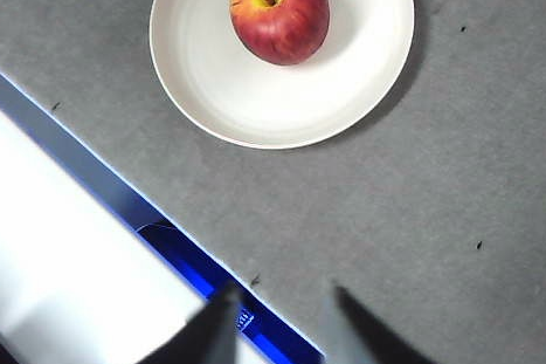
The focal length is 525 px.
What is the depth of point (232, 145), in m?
0.409
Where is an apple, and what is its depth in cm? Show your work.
Position in the image: (280, 8)
Endpoints: (229, 8), (328, 8)
Apparent size = 328 − 229 = 99 px
Real size ≈ 7.0 cm
Distance = focal length × real size / apparent size = 525 × 7.0 / 99 = 37.1 cm
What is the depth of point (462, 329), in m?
0.363
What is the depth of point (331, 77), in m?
0.404
